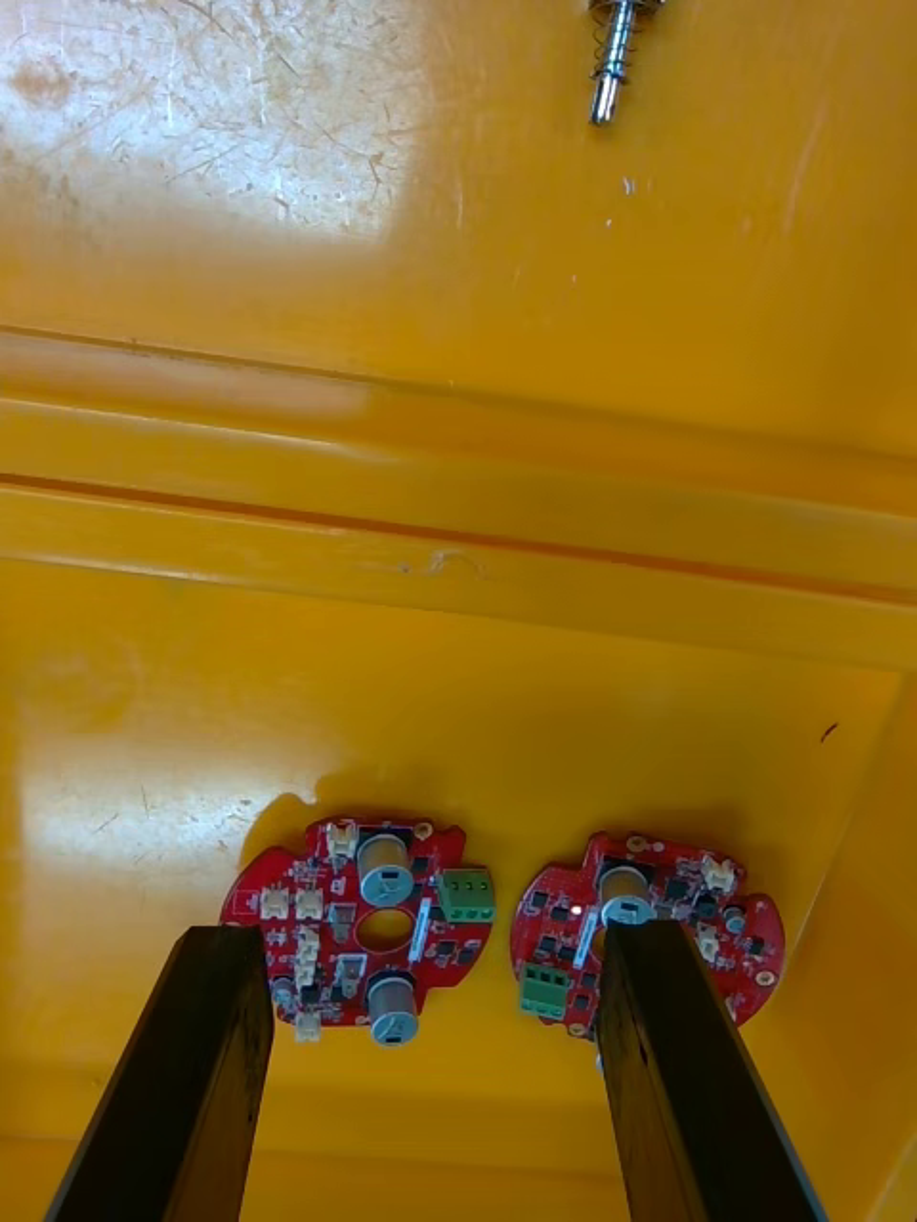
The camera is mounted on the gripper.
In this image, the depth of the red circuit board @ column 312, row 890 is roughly 24.0 cm.
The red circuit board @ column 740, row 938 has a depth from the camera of 24.7 cm.
